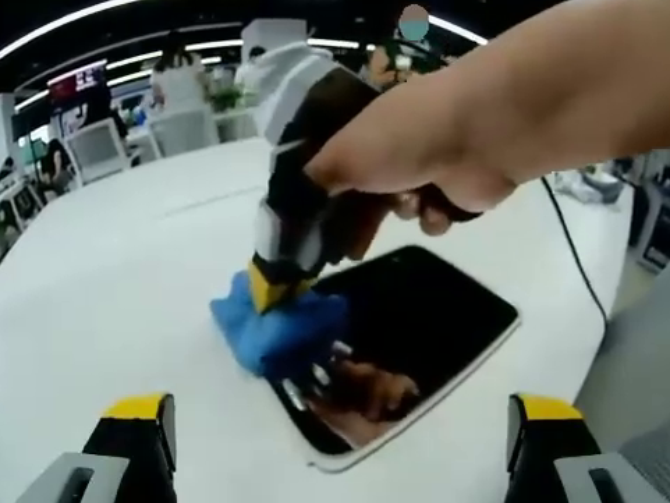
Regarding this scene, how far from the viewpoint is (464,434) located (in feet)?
0.51

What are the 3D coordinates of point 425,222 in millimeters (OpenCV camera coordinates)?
(52, -17, 166)

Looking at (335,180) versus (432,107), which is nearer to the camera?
(432,107)

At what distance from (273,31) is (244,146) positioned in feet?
16.84

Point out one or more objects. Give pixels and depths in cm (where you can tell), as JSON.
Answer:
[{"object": "dark rectangular mirror", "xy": [436, 323]}, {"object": "blue cleaning cloth", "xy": [275, 330], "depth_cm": 20.3}, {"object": "round white table", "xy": [109, 303], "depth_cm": 26.3}, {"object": "black cable", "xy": [577, 261]}]

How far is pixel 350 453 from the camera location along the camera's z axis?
0.480 feet

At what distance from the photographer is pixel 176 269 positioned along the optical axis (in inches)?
12.64

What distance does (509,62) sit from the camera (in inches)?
2.97

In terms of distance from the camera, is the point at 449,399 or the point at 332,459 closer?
the point at 332,459

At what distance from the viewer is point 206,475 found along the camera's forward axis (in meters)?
0.13

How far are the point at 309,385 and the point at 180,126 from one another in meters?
1.91

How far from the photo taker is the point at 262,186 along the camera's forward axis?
56.3cm

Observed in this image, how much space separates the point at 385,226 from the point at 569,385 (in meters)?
0.31

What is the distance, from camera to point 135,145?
2067 mm

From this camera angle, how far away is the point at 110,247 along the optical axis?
0.38 metres

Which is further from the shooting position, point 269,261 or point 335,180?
point 269,261

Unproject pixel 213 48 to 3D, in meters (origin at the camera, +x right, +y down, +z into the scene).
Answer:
(-2.291, -3.926, 4.325)

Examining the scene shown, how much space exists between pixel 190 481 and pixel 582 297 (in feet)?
1.40
